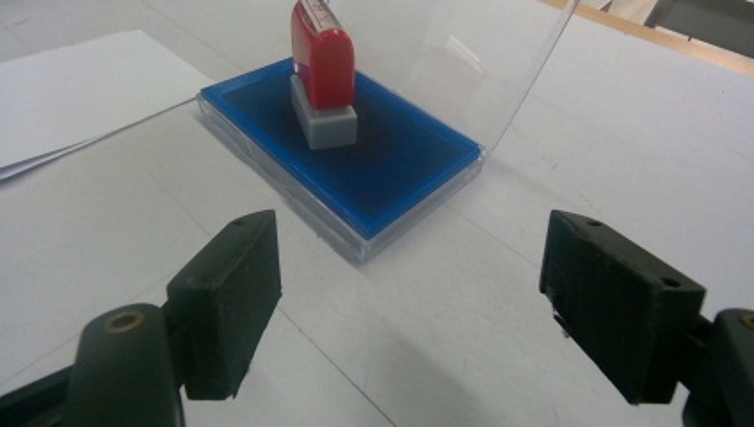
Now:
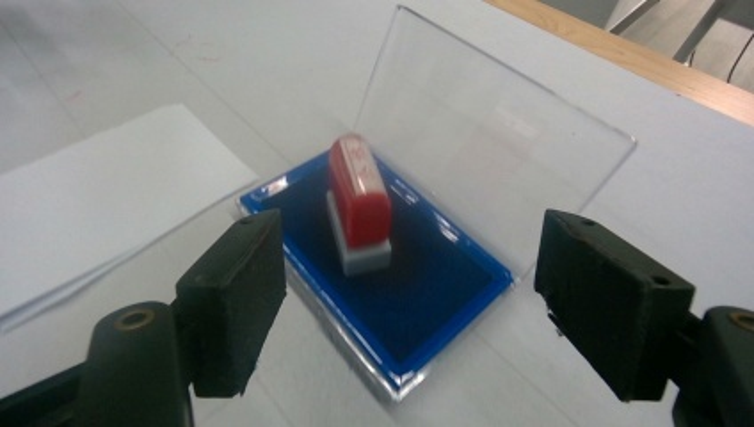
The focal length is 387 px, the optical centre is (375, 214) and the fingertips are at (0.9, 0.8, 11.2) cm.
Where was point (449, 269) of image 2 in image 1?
[416, 144]
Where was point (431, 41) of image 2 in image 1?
out of view
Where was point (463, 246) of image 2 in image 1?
[430, 126]
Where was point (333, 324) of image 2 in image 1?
[300, 189]
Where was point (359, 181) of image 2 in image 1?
[321, 23]
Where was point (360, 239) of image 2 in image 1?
[323, 99]
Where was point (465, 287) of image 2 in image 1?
[433, 157]
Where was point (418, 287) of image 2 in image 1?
[386, 158]
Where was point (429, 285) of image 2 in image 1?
[397, 156]
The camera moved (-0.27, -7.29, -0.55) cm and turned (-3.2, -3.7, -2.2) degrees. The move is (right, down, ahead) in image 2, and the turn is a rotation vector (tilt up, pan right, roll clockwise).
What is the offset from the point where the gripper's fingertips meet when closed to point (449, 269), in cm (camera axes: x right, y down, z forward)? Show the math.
In image 1: (416, 144)
Lens distortion: small
With the camera's turn undone = (416, 144) rotated by (3.2, 3.7, 2.2) degrees = (445, 123)
Shift in y = 123 - 269 = -146 px
Pixels from centre = 123 - 214 = -91 px
Depth = (focal length · move down - pixels from centre · move ahead) / shift = (387 · (-7.29) - (-91) · (-0.55)) / (-146) = (-2821.23 - 50.05) / (-146) = -2871.28 / (-146) = 19.7 cm
Right of the camera = (x - centre x) · depth / focal length = (449 - 375) · 19.7 / 387 = 3.8 cm
Down from the camera = (y - centre y) · depth / focal length = (269 - 214) · 19.7 / 387 = 2.8 cm
Offset = (right, down, depth) - fingertips = (3.8, 2.8, 19.7) - (0.9, 0.8, 11.2) = (2.9, 2.0, 8.5) cm
Is that point where the fingertips would close? no
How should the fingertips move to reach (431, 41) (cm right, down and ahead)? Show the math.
In image 1: out of view, so can't triangulate
Depth by eye ≈ 21.5 cm
Right of the camera = (x - centre x) · depth / focal length = (431 - 375) · 21.5 / 387 = 3.1 cm
Down from the camera = (y - centre y) · depth / focal length = (41 - 214) · 21.5 / 387 = -9.6 cm
Offset = (right, down, depth) - fingertips = (3.1, -9.6, 21.5) - (0.9, 0.8, 11.2) = (2.2, -10.4, 10.3) cm
Is that point where the fingertips would close? no
